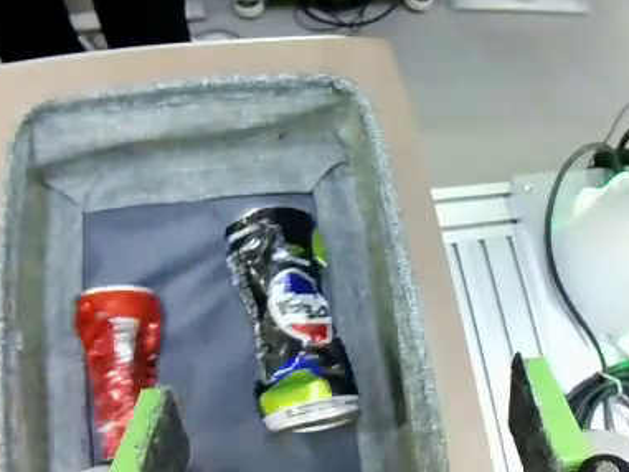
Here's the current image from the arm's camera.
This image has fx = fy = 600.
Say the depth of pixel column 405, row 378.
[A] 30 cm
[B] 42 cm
A
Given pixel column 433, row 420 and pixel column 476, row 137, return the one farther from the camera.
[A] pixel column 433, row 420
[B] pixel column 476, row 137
B
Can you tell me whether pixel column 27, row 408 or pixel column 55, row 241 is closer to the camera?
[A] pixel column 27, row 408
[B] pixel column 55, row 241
A
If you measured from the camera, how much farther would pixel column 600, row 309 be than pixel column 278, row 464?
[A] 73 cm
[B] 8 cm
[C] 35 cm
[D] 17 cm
D
